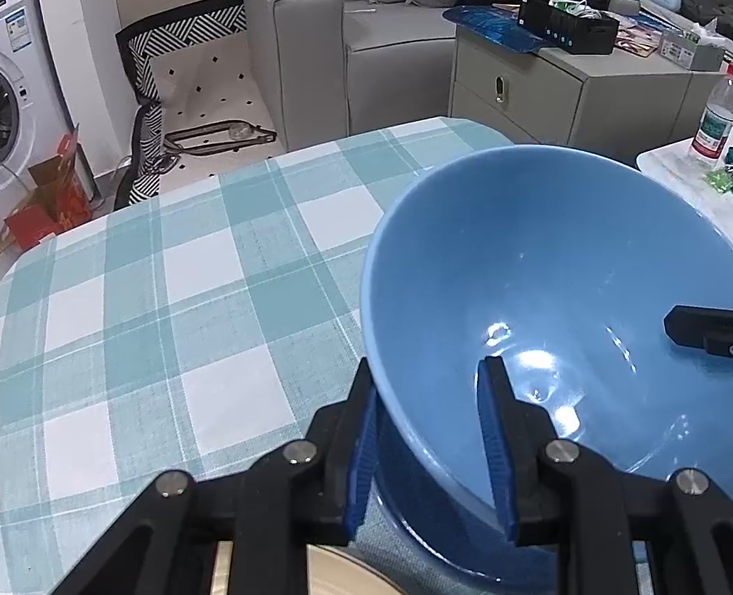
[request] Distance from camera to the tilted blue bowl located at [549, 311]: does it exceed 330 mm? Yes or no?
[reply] No
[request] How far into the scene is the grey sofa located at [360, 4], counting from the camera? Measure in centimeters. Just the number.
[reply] 127.5
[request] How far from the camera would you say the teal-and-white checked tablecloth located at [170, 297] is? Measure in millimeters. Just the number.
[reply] 369
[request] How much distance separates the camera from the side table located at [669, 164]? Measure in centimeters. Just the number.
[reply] 62.0
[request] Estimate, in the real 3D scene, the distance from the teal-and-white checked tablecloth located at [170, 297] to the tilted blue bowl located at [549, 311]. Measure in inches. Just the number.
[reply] 12.6
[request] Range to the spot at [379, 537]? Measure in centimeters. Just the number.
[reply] 23.9
